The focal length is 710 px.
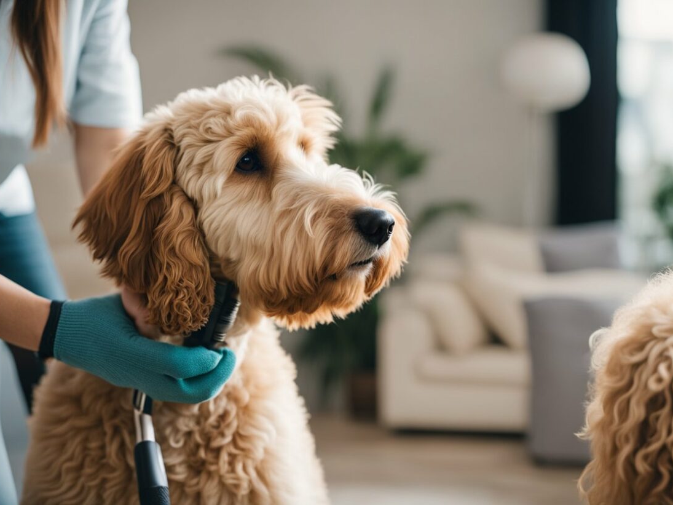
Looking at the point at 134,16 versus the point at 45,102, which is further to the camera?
the point at 134,16

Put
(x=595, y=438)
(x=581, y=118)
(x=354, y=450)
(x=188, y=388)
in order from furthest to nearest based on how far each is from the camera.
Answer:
(x=581, y=118) → (x=354, y=450) → (x=188, y=388) → (x=595, y=438)

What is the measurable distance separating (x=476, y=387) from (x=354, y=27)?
2839mm

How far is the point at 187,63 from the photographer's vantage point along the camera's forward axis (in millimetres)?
5162

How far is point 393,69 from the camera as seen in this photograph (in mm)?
5224

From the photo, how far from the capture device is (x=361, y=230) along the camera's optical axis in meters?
1.09

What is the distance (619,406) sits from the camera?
826 mm

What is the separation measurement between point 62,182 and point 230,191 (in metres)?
2.47

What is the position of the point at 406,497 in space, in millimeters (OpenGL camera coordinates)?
(289, -1010, -2942)

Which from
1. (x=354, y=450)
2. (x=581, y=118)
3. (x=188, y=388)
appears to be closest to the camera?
(x=188, y=388)

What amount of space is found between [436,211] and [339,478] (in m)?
2.24

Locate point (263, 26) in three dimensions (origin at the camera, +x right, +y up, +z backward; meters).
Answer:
(-0.52, 1.64, -5.16)

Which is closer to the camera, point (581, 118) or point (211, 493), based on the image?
point (211, 493)

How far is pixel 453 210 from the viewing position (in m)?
5.16

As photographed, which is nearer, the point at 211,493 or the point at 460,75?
the point at 211,493

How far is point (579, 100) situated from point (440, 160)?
3.45 ft

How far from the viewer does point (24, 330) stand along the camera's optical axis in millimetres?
1085

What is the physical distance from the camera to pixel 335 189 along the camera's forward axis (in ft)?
3.83

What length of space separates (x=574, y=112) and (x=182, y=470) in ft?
14.9

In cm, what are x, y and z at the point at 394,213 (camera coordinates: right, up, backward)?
(10, 6, -118)

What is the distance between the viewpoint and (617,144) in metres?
4.86

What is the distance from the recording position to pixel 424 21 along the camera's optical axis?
204 inches

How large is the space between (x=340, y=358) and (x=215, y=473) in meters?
3.43
